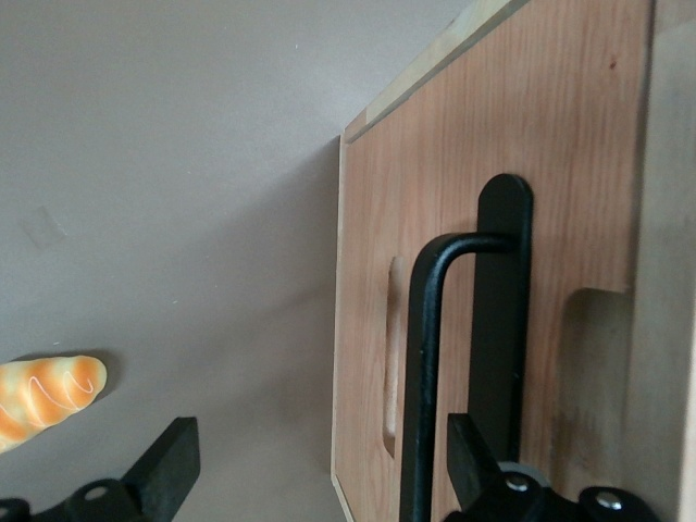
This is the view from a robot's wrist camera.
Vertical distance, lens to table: 38.3 centimeters.
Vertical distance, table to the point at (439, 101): 19.2 centimeters.
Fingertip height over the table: 22.7 centimeters.
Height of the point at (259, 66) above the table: 0.0 centimeters.
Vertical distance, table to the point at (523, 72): 25.5 centimeters.
